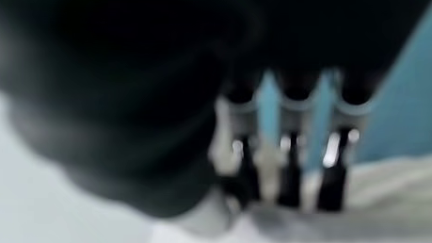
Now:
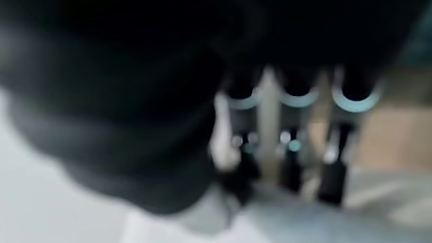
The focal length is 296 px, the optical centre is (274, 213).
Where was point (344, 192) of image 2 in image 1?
on the gripper
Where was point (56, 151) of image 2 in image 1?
on the gripper
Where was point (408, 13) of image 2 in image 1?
on the gripper
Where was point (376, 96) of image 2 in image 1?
on the gripper
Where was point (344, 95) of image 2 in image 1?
on the gripper
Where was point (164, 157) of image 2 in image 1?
on the gripper
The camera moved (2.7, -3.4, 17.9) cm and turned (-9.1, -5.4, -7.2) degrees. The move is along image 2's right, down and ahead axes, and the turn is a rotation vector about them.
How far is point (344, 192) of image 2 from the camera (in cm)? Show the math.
Same point in image 1: it moves with the camera, so can't triangulate
Estimated depth ≈ 12.1 cm
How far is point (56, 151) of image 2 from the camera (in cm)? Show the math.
Same point in image 1: it moves with the camera, so can't triangulate
Estimated depth ≈ 5.1 cm
